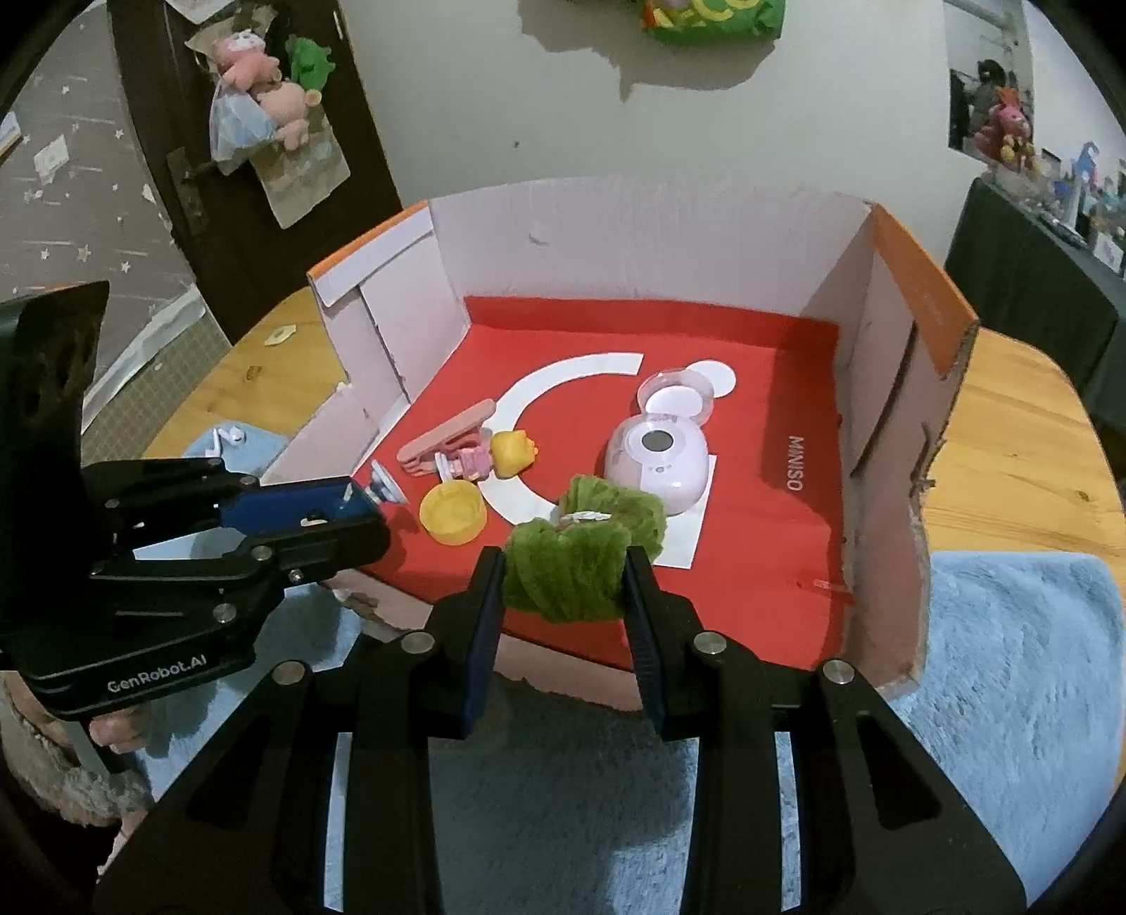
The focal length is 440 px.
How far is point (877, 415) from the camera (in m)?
0.157
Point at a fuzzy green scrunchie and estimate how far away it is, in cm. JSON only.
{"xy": [564, 581], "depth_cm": 10.3}
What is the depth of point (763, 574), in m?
0.154
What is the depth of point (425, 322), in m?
0.279
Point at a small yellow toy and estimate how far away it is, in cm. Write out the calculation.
Location: (512, 451)
Edge pixels: (491, 456), (538, 450)
Size in pixels = sqrt((538 - 491)**2 + (456 - 450)**2) = 47 px
Physical size ~ 2.3 cm
Distance from the camera = focal length * physical size / size in pixels = 440 * 2.3 / 47 = 21.5 cm
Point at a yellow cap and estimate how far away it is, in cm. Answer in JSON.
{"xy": [452, 514], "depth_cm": 19.2}
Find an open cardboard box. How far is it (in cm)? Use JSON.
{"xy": [634, 240], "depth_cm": 23.2}
